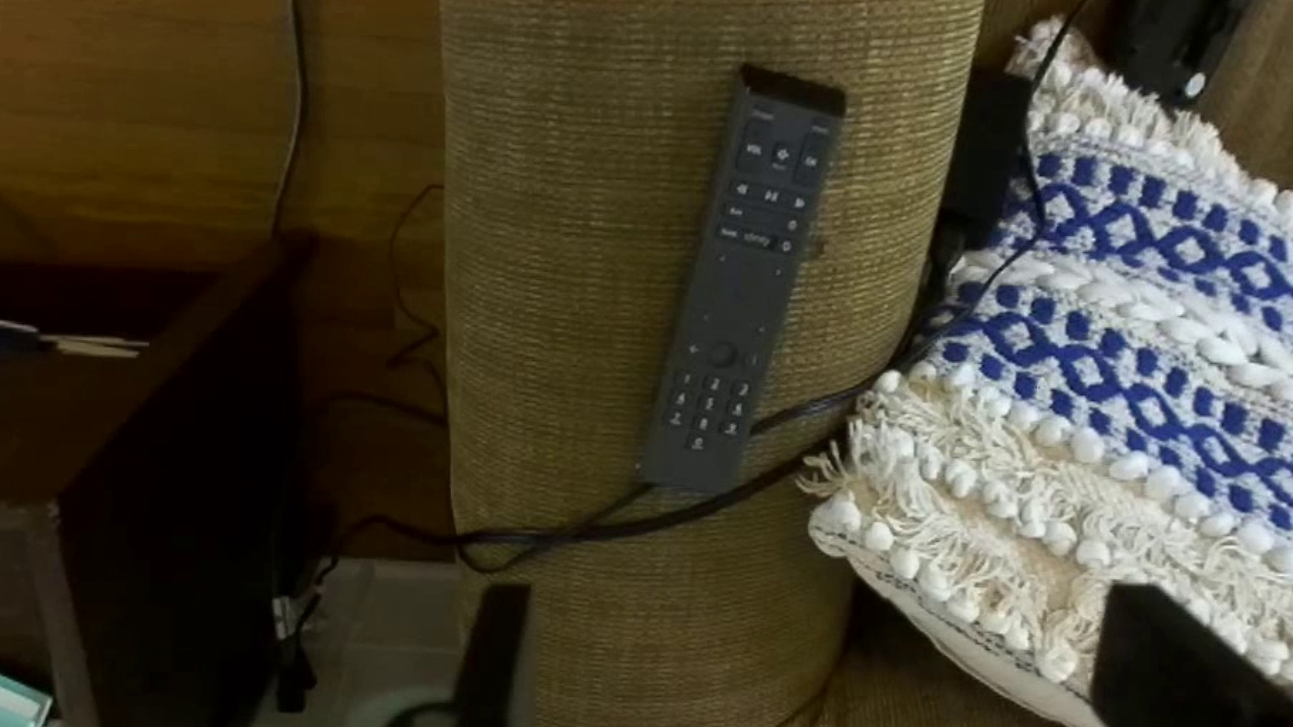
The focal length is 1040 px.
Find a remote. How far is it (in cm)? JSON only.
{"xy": [748, 280], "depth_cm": 43.7}
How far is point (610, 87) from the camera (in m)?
0.42
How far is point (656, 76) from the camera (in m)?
0.42
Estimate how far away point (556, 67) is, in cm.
42.4
